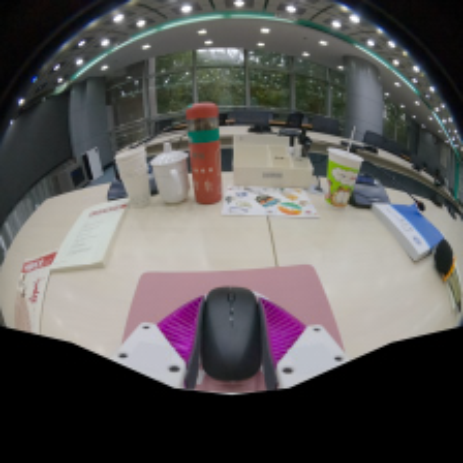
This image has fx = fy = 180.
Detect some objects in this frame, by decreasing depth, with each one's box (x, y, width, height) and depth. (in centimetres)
beige box: [234, 143, 82, 45], 47.1 cm
sticker sheet: [221, 186, 97, 33], 41.8 cm
white lidded mug: [151, 143, 39, 60], 34.4 cm
white plastic cup: [116, 147, 35, 62], 34.2 cm
green paper cup: [325, 149, 39, 60], 32.0 cm
red thermos bottle: [186, 103, 35, 102], 29.3 cm
white paper notepad: [52, 198, 76, 73], 28.3 cm
pink mouse pad: [124, 265, 219, 128], 22.1 cm

